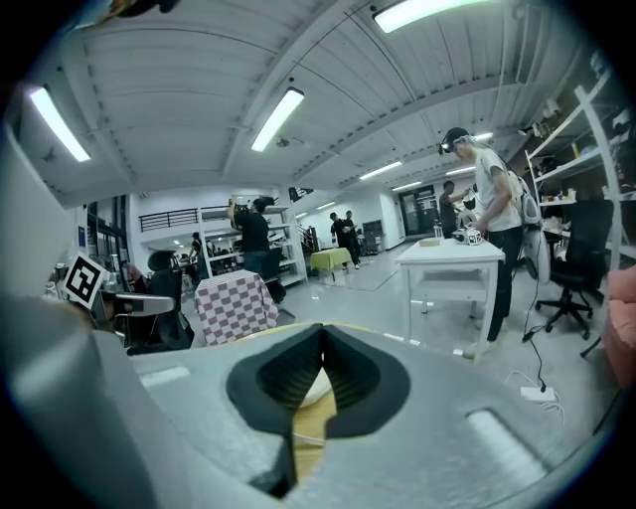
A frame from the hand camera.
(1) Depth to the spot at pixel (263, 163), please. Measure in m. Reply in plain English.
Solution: The depth of the spot at pixel (263, 163) is 3.10 meters.
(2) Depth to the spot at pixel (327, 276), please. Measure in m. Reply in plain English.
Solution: The depth of the spot at pixel (327, 276) is 3.85 meters.
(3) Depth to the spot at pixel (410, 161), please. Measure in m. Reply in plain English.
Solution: The depth of the spot at pixel (410, 161) is 3.63 meters.
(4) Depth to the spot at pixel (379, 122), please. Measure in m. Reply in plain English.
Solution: The depth of the spot at pixel (379, 122) is 2.14 meters.
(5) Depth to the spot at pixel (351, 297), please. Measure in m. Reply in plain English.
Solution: The depth of the spot at pixel (351, 297) is 2.33 meters.
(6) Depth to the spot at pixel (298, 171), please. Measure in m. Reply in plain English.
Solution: The depth of the spot at pixel (298, 171) is 3.92 meters.
